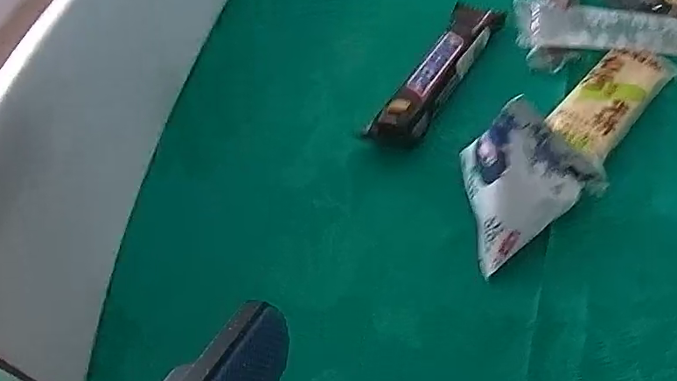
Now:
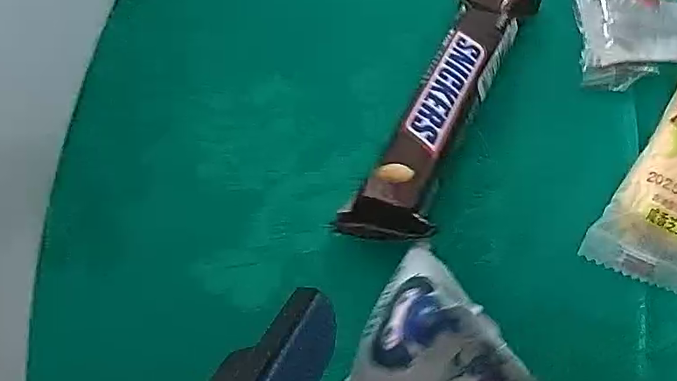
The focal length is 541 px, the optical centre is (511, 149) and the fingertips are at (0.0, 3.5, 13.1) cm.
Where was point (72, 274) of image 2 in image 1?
[172, 177]
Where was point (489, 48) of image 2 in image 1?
[466, 44]
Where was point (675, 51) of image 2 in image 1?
[585, 40]
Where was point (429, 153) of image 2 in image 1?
[420, 98]
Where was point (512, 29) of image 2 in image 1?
[484, 34]
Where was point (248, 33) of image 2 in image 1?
[311, 40]
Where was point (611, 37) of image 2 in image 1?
[537, 29]
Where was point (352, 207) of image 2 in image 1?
[370, 128]
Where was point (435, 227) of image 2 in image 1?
[419, 140]
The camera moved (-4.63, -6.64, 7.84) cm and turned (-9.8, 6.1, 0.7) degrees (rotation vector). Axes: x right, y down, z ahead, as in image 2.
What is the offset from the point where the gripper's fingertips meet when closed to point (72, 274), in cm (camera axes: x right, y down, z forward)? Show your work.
Same point in image 1: (172, 177)
Lens distortion: too large to triangulate
Estimated depth ≈ 13.7 cm
Right of the camera ≈ -15.2 cm
Down from the camera ≈ 4.3 cm
From the fingertips = (right, down, depth) − fingertips = (-15.2, 4.3, 13.7) − (0.0, 3.5, 13.1) = (-15.2, 0.8, 0.6) cm
Would closing now pinch that exact spot? no
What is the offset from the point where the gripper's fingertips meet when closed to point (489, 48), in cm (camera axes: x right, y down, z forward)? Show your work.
Same point in image 1: (466, 44)
Lens distortion: small
Corrected for the turn = (466, 44) rotated by (9.8, -6.1, -0.7) degrees = (401, -58)
Disparity in y = -58 − 48 = -106 px
Pixels from centre = -58 − 149 = -207 px
Depth = (focal length × move down − pixels from centre × move ahead) ÷ disparity = (541 × (-6.64) − (-207) × 7.84) ÷ (-106) = (-3592.24 − (-1622.88)) ÷ (-106) = -1969.36 ÷ (-106) = 18.6 cm
Right of the camera = (x − centre x) × depth ÷ focal length = (489 − 511) × 18.6 ÷ 541 = -0.8 cm
Down from the camera = (y − centre y) × depth ÷ focal length = (48 − 149) × 18.6 ÷ 541 = -3.5 cm
From the fingertips = (right, down, depth) − fingertips = (-0.8, -3.5, 18.6) − (0.0, 3.5, 13.1) = (-0.8, -7.0, 5.5) cm
Would closing now pinch that exact spot? no
